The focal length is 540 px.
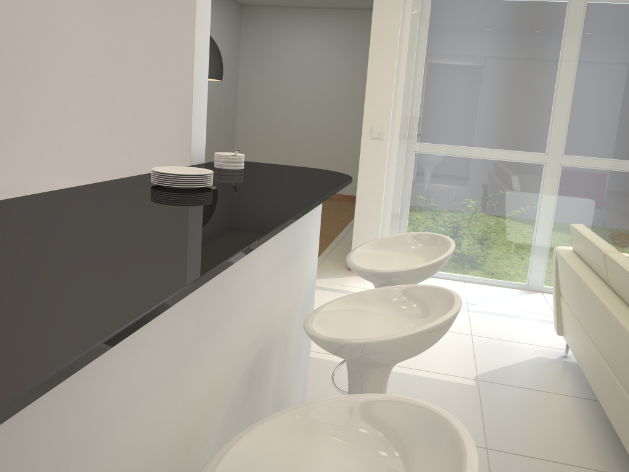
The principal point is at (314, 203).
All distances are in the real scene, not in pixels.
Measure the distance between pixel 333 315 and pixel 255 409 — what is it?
0.40m

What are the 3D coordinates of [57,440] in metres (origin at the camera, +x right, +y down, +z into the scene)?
(-0.36, 0.33, 0.76)

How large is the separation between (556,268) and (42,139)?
10.3ft

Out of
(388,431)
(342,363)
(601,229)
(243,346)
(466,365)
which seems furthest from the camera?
(601,229)

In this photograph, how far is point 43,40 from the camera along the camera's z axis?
2577mm

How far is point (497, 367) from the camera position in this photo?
3.42 meters

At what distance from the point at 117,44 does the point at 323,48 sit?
7.04 m

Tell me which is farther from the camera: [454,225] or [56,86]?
[454,225]

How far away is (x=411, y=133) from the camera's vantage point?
16.7 feet

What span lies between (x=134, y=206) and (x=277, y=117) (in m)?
8.22

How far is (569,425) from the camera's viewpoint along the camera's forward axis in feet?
9.22

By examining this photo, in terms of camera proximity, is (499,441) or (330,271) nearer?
(499,441)

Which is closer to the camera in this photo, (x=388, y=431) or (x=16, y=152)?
(x=388, y=431)

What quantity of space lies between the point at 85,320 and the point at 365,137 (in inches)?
177

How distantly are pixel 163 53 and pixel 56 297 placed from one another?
188 centimetres

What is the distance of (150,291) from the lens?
2.75 feet

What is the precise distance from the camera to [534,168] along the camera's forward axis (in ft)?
16.1

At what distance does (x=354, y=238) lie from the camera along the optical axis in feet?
17.2

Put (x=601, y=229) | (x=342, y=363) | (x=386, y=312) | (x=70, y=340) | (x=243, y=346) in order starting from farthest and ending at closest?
1. (x=601, y=229)
2. (x=342, y=363)
3. (x=386, y=312)
4. (x=243, y=346)
5. (x=70, y=340)

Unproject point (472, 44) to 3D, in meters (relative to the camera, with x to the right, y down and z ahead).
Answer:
(1.42, -1.43, 4.87)

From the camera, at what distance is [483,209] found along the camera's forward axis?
507 cm

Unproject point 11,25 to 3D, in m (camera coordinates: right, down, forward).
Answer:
(-1.45, -0.85, 2.60)

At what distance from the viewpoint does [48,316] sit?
0.72 metres
